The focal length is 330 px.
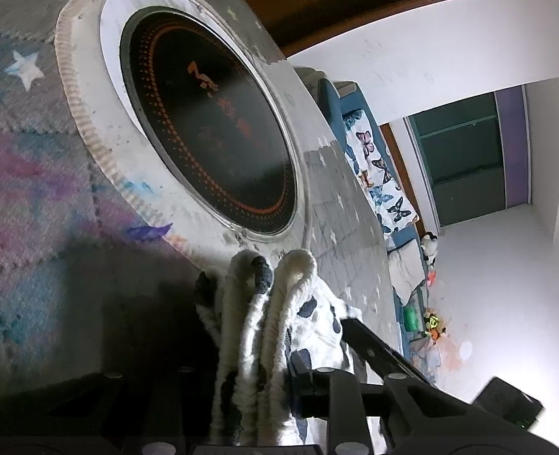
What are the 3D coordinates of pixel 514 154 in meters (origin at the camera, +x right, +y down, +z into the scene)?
(2.594, -0.904, 2.917)

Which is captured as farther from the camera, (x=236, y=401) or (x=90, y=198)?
(x=90, y=198)

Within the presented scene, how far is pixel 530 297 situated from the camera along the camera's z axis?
267.7cm

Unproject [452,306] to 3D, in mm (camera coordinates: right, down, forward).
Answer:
(1876, 790, 3147)

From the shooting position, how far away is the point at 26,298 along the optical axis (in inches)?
3.16

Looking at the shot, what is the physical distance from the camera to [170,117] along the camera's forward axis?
7.33 inches

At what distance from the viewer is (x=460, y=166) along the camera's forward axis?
3.24 metres

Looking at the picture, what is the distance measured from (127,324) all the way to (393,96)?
7.932 ft

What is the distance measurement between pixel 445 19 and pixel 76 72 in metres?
2.33

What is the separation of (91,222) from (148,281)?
0.04 m

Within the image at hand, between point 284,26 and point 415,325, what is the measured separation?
9.180ft

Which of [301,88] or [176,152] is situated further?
[301,88]

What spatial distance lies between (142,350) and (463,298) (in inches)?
145.87

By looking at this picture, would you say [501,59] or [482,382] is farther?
[482,382]

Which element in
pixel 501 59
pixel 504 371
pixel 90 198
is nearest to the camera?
pixel 90 198

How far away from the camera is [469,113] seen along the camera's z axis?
2.78 m

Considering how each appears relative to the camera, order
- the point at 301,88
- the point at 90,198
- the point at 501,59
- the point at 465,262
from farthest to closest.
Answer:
the point at 465,262
the point at 501,59
the point at 301,88
the point at 90,198

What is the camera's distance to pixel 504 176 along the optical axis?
10.408ft

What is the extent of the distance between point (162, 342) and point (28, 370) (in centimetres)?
6.2

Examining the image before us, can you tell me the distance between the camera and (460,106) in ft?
8.98

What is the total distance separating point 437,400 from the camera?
73mm

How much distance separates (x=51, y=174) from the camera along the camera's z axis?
101mm

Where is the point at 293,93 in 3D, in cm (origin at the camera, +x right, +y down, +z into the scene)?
(2.3, -20.0, 46.5)
